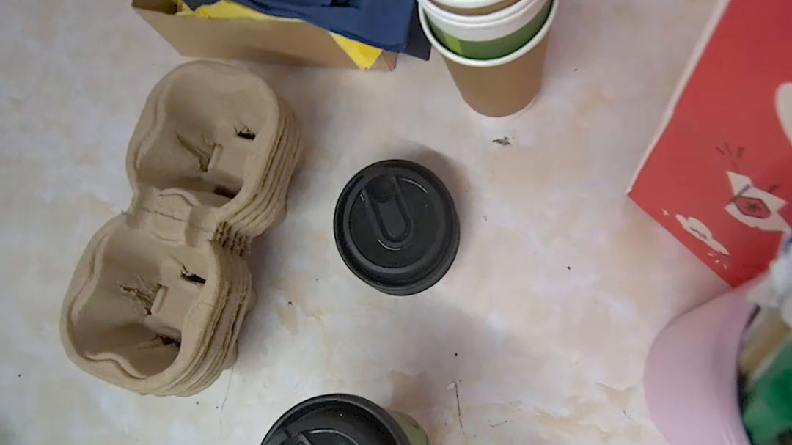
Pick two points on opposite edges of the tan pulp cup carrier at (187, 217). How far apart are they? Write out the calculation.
True span ≈ 21.3 cm
Edge pixels: (129, 389), (239, 68)
Apparent span = √((239 - 129)² + (389 - 68)²) = 339 px
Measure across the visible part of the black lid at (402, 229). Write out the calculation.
True span ≈ 8.8 cm
Edge pixels: (345, 187), (449, 265)
Apparent span = √((449 - 345)² + (265 - 187)²) = 130 px
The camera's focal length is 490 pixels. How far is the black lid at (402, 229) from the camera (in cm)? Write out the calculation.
Distance from the camera = focal length · true span / apparent span = 490 · 8.8 / 130 = 33.2 cm
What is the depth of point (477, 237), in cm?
37.6
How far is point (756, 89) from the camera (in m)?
0.178
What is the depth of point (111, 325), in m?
0.348
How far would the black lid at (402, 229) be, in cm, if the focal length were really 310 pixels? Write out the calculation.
Distance from the camera = focal length · true span / apparent span = 310 · 8.8 / 130 = 21.0 cm
